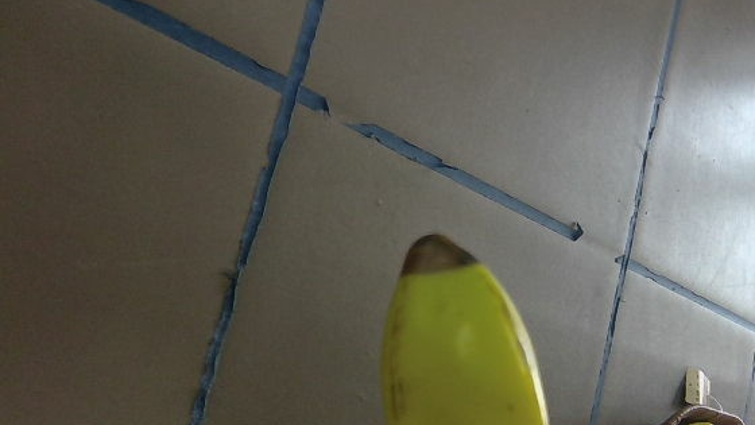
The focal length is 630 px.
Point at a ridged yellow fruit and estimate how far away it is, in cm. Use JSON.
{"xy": [463, 390], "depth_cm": 13.9}
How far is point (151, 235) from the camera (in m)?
0.307
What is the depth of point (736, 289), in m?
0.826
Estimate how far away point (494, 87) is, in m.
0.472
